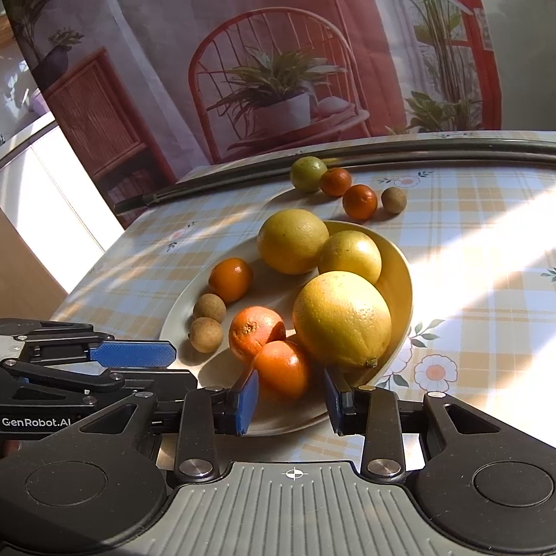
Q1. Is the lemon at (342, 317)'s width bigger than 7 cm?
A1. No

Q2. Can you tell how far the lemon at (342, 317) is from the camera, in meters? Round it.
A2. Somewhere near 0.16 m.

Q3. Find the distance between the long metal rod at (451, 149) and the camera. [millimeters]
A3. The long metal rod at (451, 149) sits about 327 mm away.

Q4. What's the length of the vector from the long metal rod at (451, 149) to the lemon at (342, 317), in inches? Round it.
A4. Close to 12 in.

